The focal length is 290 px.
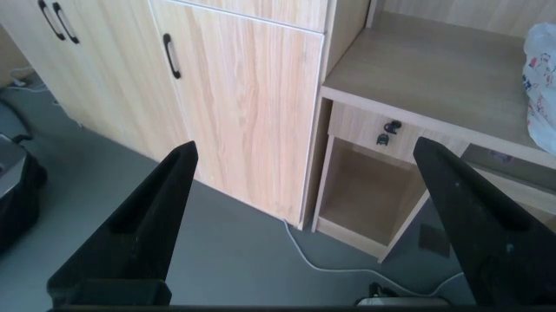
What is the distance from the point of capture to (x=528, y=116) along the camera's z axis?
49.7cm

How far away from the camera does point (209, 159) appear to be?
0.94 meters

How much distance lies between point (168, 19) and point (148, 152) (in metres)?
0.62

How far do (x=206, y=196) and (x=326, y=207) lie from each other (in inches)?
18.88

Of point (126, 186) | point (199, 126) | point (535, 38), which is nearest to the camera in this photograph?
point (535, 38)

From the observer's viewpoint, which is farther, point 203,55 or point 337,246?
point 337,246

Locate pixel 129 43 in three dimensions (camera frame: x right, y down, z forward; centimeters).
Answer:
(-38.9, -31.0, 73.1)

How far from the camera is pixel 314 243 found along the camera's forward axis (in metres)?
1.02

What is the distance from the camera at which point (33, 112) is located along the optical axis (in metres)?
1.39

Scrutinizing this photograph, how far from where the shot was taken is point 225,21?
0.56 m

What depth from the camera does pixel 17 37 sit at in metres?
0.95

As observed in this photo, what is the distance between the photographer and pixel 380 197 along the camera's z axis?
1.02 metres

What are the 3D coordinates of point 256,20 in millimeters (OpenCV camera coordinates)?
(-41, -271, 537)

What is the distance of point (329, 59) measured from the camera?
565mm

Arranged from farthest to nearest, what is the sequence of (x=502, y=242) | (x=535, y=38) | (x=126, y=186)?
(x=126, y=186), (x=535, y=38), (x=502, y=242)

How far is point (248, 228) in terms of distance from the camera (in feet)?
3.46

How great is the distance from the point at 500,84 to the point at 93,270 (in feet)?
2.47

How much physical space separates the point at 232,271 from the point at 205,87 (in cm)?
61.4

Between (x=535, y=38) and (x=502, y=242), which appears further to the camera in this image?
(x=535, y=38)

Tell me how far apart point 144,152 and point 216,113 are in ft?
1.69

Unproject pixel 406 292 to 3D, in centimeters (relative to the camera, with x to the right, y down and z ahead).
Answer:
(41.9, 42.8, 91.8)

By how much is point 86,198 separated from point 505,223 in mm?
1321

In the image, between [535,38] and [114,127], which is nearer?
[535,38]
